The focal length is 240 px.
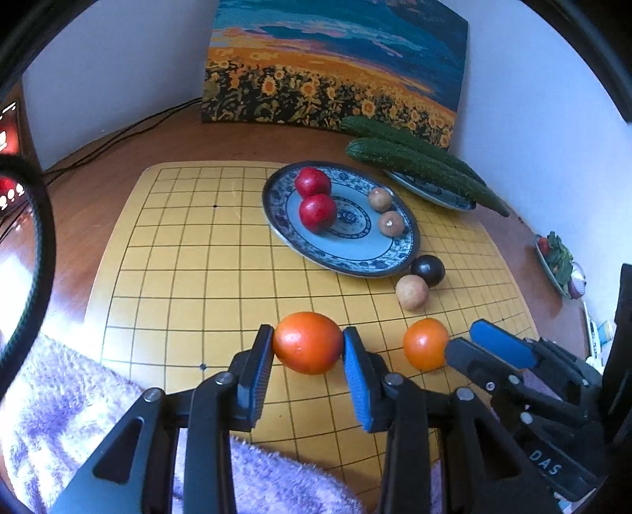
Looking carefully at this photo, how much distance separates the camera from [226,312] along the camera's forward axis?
145mm

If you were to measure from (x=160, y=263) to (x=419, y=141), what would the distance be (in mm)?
372

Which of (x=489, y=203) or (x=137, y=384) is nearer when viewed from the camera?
(x=137, y=384)

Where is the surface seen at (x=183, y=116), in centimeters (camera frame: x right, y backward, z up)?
(-20.9, -31.5, 26.0)

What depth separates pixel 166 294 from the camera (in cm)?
14.1

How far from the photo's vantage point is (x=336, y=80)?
307 mm

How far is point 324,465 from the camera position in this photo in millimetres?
101

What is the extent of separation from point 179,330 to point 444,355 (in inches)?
6.44

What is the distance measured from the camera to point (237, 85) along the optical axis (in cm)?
28.2

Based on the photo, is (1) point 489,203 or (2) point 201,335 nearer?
(2) point 201,335

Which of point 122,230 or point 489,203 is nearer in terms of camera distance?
point 122,230

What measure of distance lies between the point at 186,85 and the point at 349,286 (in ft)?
1.426

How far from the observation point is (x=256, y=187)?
0.224m

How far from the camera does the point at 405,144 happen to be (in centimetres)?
30.4

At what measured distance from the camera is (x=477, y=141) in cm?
41.0

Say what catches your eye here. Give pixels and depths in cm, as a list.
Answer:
- tan ball [412, 291]: 16.1 cm
- yellow gridded board [190, 253]: 16.4 cm
- blue-patterned plate [356, 261]: 18.6 cm

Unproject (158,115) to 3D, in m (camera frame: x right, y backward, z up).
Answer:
(-0.250, -0.291, 0.259)

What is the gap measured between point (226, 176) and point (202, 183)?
0.088 ft
